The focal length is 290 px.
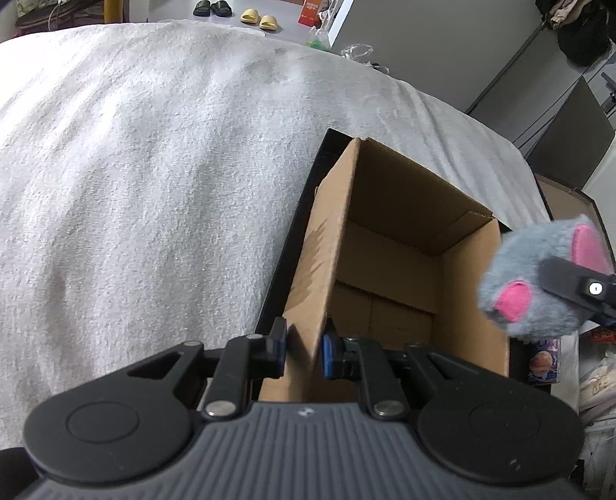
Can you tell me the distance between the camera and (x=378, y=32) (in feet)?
3.319

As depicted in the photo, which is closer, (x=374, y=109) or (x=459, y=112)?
(x=374, y=109)

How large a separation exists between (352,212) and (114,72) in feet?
1.341

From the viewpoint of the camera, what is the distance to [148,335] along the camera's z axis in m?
0.180

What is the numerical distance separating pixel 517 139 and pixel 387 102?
1.081 metres

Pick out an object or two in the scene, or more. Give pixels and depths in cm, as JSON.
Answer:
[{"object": "mouse", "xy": [539, 285], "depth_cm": 10.8}, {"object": "box", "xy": [385, 246], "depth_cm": 24.8}, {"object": "black tray", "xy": [293, 246], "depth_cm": 21.6}]

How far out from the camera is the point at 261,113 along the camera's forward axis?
1.064 feet

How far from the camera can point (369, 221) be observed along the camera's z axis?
243 mm

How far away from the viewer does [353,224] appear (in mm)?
247

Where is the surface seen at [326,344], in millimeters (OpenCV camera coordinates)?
(8, 34, 108)

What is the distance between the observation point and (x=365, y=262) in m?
0.233

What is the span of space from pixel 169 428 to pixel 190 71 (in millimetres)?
437

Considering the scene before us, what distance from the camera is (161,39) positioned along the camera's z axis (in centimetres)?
34.8

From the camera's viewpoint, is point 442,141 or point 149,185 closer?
point 149,185

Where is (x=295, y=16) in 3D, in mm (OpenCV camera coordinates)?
(-69, -1658, 1460)

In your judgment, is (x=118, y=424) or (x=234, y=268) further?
(x=234, y=268)

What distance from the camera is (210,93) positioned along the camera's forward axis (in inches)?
12.51

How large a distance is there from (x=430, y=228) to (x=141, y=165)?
0.917 ft
